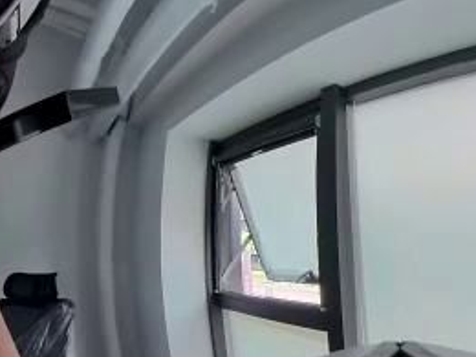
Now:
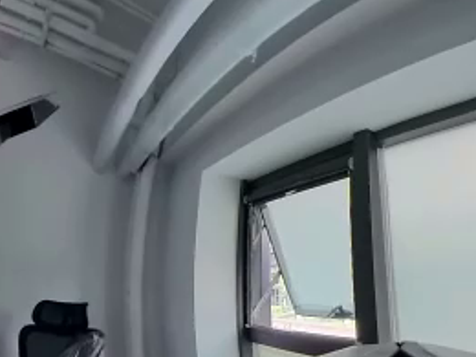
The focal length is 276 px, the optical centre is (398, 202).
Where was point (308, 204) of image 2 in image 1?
[275, 164]
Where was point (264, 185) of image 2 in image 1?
[232, 146]
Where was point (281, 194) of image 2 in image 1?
[248, 155]
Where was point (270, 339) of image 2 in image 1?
[239, 305]
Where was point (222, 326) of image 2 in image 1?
[191, 293]
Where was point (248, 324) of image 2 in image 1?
[217, 290]
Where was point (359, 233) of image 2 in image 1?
[325, 195]
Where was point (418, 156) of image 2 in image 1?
[390, 115]
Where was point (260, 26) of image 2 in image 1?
out of view
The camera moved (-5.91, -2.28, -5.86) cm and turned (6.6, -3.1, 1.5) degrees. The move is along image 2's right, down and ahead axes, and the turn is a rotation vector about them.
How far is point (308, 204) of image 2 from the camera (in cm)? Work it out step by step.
Match in image 1: (275, 164)
Lens distortion: too large to triangulate
Estimated depth ≈ 139.2 cm
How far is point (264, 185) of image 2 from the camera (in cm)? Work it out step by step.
Match in image 1: (232, 146)
Lens distortion: too large to triangulate
Estimated depth ≈ 143.8 cm
